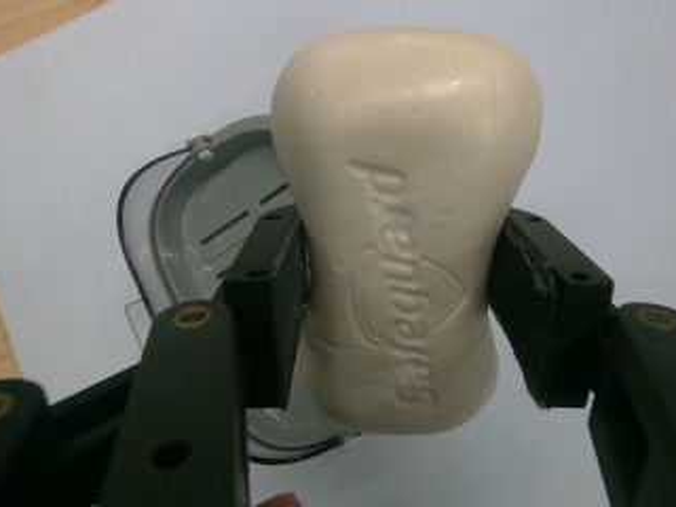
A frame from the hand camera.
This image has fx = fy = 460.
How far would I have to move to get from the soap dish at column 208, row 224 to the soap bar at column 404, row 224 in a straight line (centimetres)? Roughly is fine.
That's roughly 12 cm.
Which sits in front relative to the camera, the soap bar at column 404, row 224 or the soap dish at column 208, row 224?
It looks like the soap bar is nearer.
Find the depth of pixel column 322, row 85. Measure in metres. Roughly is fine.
About 0.09 m from the camera.
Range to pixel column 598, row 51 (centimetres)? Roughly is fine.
Approximately 23 cm.
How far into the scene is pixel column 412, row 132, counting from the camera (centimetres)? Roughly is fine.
The camera is 8 cm from pixel column 412, row 132.
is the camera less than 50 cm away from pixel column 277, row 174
Yes.
